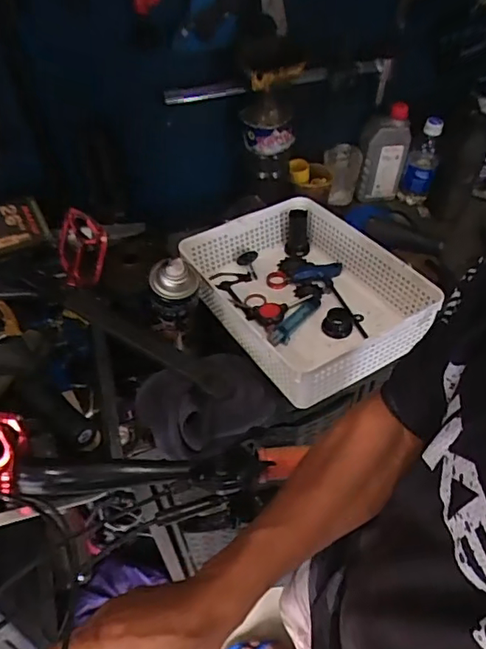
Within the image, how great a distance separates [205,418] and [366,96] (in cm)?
63.6

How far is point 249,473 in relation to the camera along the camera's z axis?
0.50 m

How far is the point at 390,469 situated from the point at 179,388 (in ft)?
1.02

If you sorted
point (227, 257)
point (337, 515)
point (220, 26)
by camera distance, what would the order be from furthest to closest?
1. point (227, 257)
2. point (220, 26)
3. point (337, 515)

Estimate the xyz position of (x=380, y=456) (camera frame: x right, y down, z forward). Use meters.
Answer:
(0.115, 0.110, 0.432)

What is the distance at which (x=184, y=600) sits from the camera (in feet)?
1.27

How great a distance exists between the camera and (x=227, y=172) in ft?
2.78

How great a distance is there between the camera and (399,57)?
33.18 inches

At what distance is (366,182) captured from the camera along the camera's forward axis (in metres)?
0.97

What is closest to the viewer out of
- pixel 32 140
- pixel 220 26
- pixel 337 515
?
pixel 337 515

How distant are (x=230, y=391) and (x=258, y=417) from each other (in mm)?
48

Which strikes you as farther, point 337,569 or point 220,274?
point 220,274

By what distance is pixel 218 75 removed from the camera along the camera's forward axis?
0.77m

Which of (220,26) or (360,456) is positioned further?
(220,26)

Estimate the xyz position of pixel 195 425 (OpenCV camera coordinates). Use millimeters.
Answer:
(-58, 124, 636)

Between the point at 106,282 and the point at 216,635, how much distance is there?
0.47 m

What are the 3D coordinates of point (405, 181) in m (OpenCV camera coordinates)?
(0.307, -0.272, 0.977)

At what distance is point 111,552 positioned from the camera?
1.30m

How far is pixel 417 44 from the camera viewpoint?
831 millimetres

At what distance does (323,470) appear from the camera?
1.407 ft

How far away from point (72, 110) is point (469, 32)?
642 mm

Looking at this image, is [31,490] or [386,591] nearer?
[386,591]

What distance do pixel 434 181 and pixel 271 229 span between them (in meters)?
0.34
